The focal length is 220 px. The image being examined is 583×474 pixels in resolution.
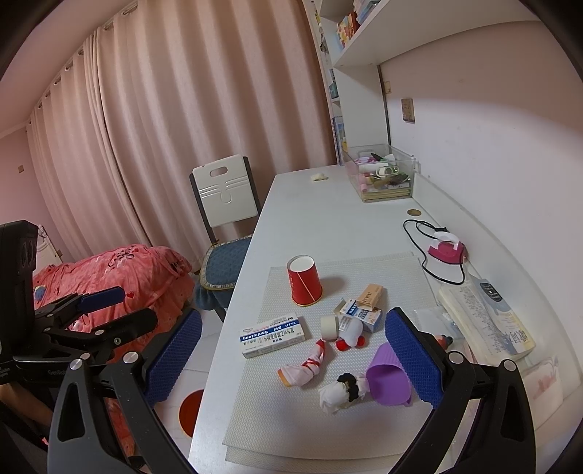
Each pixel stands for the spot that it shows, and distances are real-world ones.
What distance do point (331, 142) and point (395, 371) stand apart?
1273 mm

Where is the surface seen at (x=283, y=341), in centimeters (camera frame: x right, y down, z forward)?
(-1.1, 15.8, 35.5)

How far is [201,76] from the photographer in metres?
1.018

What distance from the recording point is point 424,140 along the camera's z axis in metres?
0.572

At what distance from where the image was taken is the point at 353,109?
0.812 m

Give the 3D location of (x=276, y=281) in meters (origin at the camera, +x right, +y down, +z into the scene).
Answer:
(-0.031, 0.077, 0.515)

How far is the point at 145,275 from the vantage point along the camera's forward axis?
1101mm

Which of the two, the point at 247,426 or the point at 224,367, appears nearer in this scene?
the point at 247,426

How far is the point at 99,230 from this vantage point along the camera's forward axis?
5.334 feet

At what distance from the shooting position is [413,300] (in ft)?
1.244

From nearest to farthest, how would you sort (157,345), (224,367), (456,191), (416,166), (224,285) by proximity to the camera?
(157,345) < (224,367) < (456,191) < (416,166) < (224,285)

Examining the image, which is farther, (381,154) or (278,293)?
(381,154)

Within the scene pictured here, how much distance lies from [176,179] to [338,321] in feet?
4.982

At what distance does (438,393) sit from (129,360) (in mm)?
120

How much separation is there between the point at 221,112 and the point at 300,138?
524mm

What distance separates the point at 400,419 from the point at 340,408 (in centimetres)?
9.0

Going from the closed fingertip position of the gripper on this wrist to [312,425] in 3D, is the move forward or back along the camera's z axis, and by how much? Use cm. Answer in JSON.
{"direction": "forward", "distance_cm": 11.1}

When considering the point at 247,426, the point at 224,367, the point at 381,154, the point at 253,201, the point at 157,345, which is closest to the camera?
the point at 157,345

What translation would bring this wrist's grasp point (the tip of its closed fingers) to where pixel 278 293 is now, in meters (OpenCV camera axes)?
(-0.026, 0.062, 0.351)

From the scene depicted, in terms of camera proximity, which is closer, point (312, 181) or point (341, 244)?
point (341, 244)

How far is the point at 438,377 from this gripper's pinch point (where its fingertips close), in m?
0.089

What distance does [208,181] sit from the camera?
1.217 m

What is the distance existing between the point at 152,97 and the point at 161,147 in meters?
0.387

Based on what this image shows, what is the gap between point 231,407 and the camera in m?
0.280

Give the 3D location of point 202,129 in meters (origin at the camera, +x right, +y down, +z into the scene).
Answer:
(-0.563, -0.755, 1.225)

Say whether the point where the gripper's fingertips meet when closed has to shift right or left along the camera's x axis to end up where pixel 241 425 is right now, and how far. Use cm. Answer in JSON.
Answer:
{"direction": "left", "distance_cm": 7.4}

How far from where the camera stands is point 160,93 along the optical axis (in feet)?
3.470
